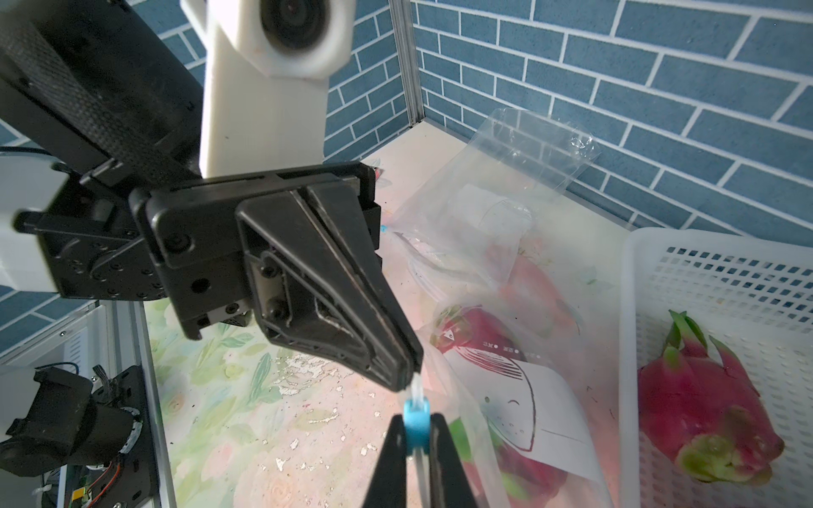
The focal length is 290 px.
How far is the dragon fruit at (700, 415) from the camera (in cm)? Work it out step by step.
Real size: about 10.4 cm
Edge pixels: (664, 454), (744, 369)
Size in pixels = sqrt((744 - 664)^2 + (454 - 369)^2) = 117 px
Distance = focal length * real size / size in pixels = 290 * 10.4 / 117 = 25.8 cm
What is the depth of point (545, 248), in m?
0.470
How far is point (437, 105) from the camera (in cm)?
70.2
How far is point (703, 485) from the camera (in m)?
0.279
